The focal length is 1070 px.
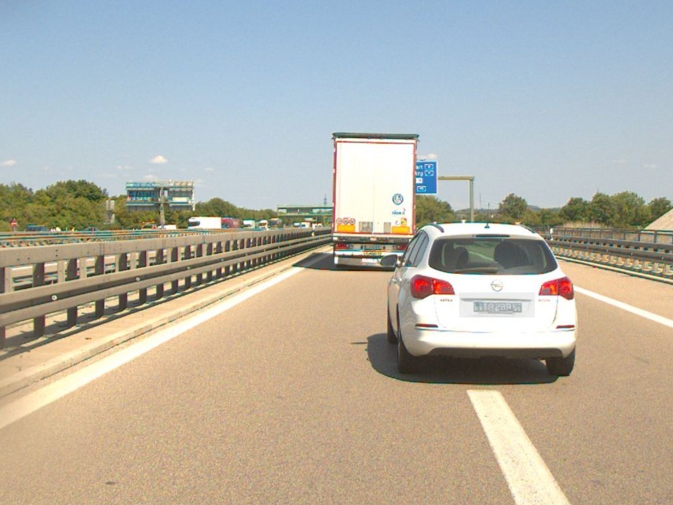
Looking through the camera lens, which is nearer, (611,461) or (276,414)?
(611,461)

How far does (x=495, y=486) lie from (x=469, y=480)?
0.60ft

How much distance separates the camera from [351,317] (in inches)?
675

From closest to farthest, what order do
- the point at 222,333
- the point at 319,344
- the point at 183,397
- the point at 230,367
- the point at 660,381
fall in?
the point at 183,397, the point at 660,381, the point at 230,367, the point at 319,344, the point at 222,333

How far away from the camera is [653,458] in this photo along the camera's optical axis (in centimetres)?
700

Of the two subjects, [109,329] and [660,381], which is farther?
[109,329]

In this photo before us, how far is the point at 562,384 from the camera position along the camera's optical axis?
33.5 ft

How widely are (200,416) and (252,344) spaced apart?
15.9ft

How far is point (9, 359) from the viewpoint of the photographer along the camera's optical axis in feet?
36.4

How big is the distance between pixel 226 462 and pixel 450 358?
297cm

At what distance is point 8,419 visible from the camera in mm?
8309

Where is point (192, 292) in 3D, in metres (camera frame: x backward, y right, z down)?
(-21.15, -2.81, 0.75)

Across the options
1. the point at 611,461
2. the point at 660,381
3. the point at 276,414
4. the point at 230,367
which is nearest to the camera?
the point at 611,461

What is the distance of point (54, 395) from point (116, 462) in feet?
8.69

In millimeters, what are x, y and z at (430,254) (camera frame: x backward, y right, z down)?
(-9549, 841, 21)

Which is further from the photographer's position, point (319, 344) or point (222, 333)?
point (222, 333)

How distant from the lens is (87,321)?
15.1 m

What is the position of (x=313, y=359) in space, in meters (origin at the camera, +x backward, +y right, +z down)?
(-11.94, -0.26, 1.12)

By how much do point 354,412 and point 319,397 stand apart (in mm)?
817

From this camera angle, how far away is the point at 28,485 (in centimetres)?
626

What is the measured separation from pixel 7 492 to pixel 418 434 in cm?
293

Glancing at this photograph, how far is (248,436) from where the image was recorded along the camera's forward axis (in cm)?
771

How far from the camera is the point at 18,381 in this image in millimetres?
9710
